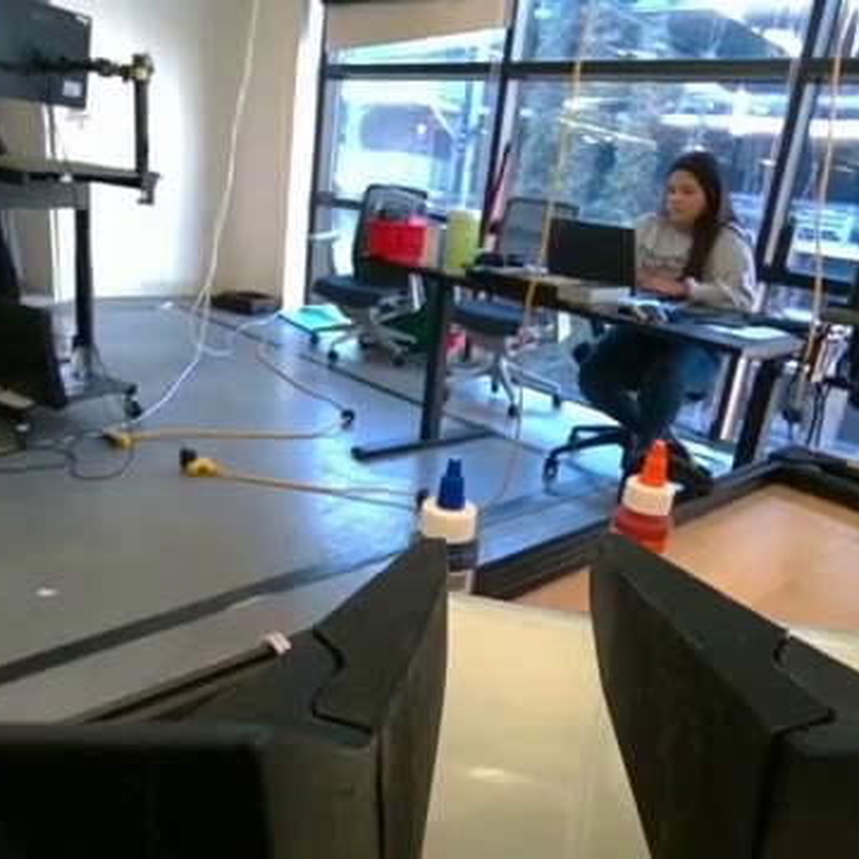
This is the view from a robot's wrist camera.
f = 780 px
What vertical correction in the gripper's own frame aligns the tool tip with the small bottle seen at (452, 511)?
down 109 mm
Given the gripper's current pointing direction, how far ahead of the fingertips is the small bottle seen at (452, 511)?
250 mm
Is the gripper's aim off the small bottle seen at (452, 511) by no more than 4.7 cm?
no
